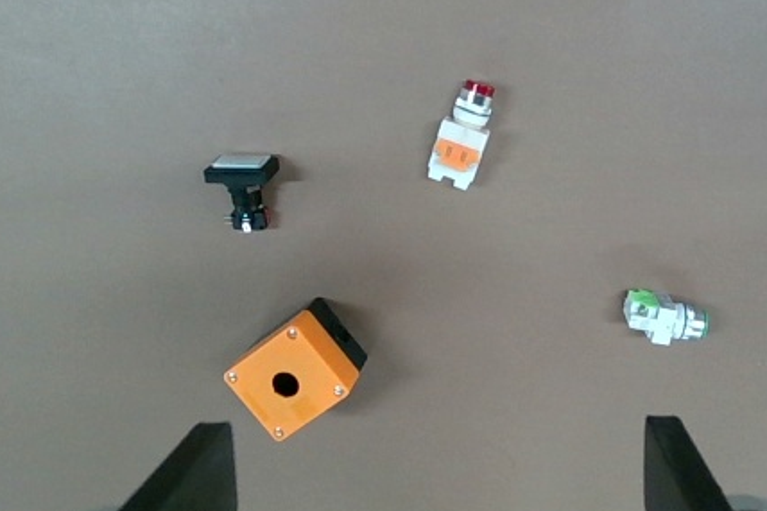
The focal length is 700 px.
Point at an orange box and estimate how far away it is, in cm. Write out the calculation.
Location: (305, 370)
Opposite edges: (249, 410), (348, 335)
Apparent span = sqrt((348 - 249)^2 + (410 - 335)^2) = 124 px
Real span ≈ 9.5 cm
Distance from the camera = focal length * real span / apparent span = 700 * 9.5 / 124 = 53.6 cm
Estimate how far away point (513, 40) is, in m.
0.538
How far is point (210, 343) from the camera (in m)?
0.609
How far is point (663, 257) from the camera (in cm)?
56.5
